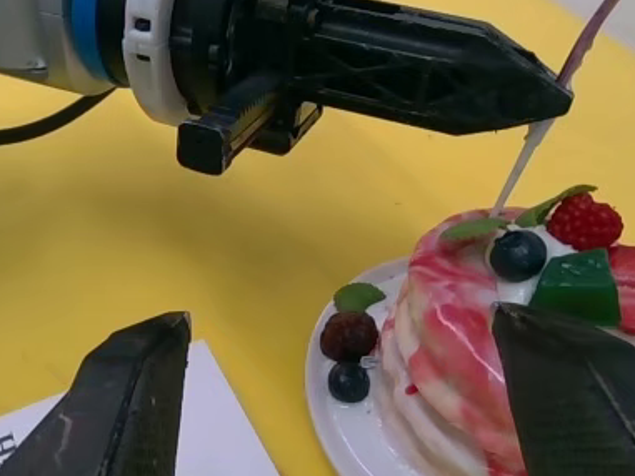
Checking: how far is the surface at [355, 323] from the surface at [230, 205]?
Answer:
Approximately 9.4 centimeters.
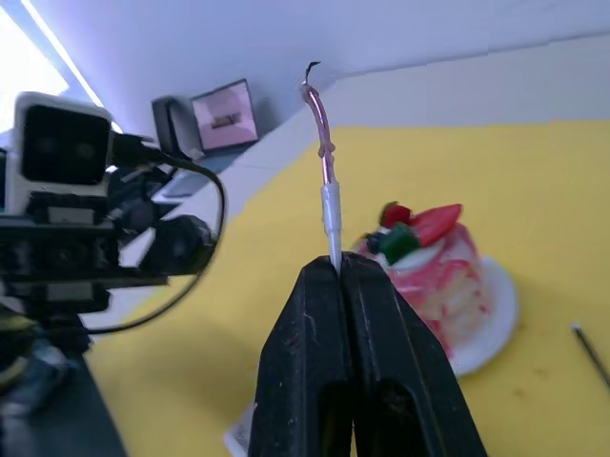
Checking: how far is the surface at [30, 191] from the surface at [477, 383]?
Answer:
Approximately 27.4 centimeters.
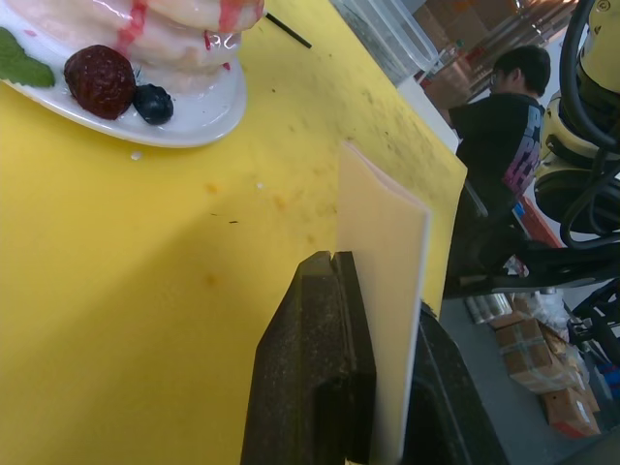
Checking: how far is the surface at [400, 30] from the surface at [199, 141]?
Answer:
Approximately 36.0 centimeters.
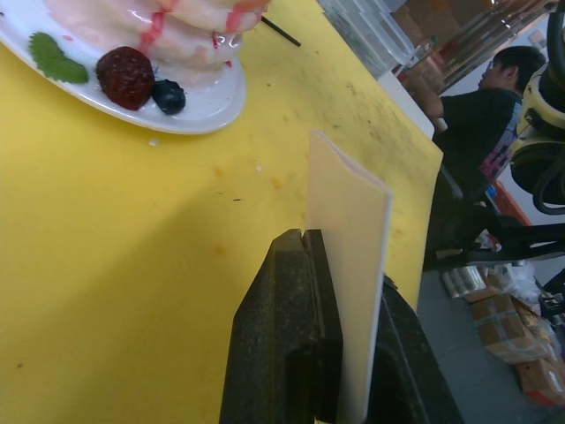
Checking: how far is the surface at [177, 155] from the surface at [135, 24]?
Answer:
Approximately 5.0 centimeters.
